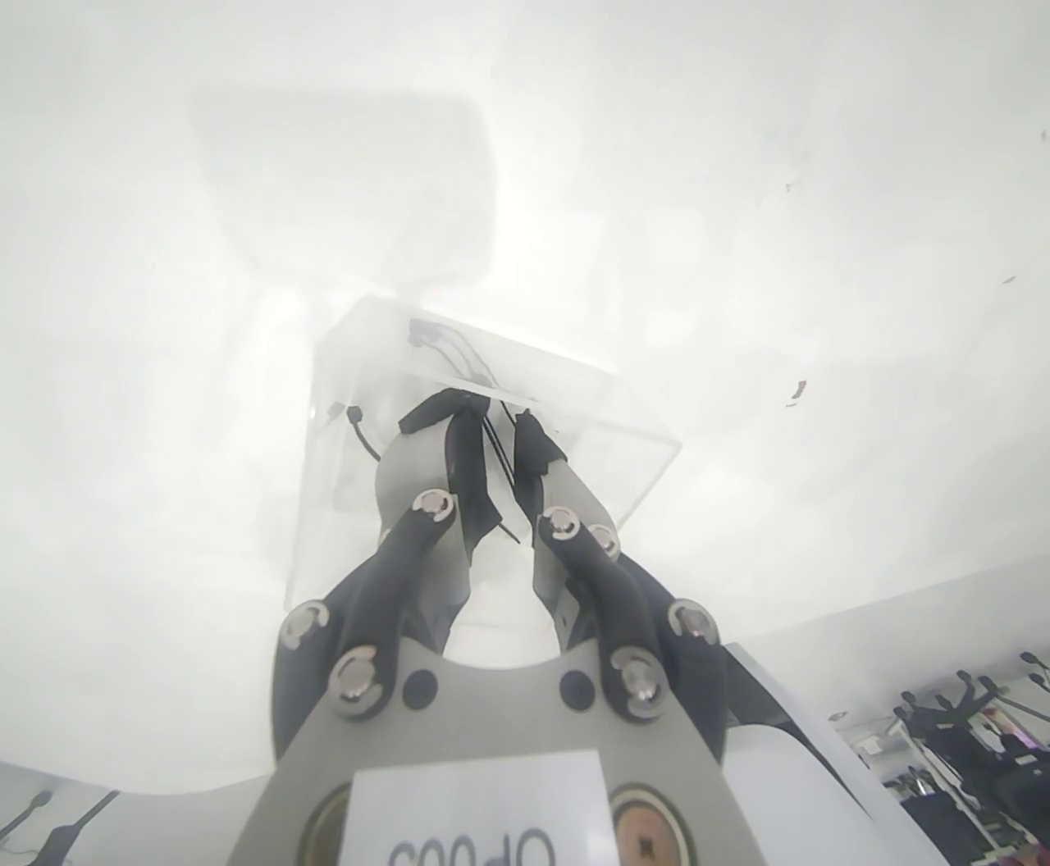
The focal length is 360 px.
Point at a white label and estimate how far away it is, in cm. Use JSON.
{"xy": [534, 810], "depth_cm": 4.6}
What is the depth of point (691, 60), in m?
0.090
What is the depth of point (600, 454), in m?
0.154
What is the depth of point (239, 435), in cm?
12.8
